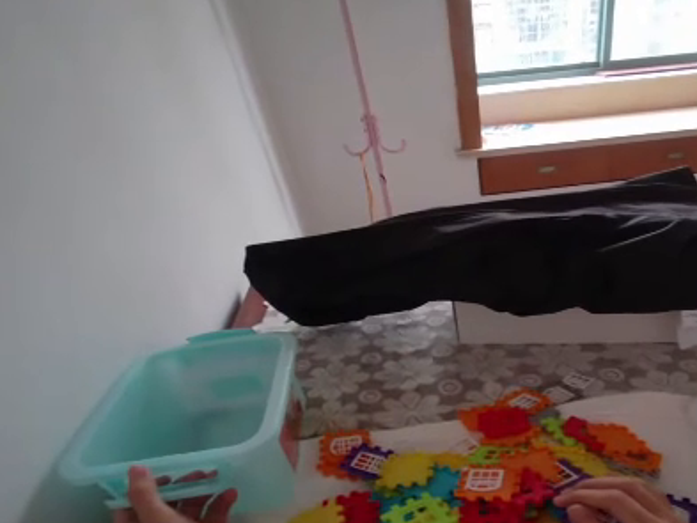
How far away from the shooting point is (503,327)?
0.752 metres

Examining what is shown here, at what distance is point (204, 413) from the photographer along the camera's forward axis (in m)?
0.669

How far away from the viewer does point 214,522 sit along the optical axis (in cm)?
47.2

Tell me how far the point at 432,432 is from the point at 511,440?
0.291 feet

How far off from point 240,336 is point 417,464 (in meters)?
0.298

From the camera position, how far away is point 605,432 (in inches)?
20.45

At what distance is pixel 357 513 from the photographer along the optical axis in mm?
469

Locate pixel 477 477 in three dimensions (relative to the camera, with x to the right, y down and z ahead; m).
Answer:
(0.110, 0.247, 0.447)

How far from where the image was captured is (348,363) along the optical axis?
0.763 meters

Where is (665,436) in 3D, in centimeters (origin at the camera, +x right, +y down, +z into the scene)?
(32.3, 23.6, 50.9)

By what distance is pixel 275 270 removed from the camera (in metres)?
0.710

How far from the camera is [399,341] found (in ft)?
2.632

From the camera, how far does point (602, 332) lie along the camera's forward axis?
2.400 feet

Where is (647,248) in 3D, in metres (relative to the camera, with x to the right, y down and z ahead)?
(0.330, -0.020, 0.587)
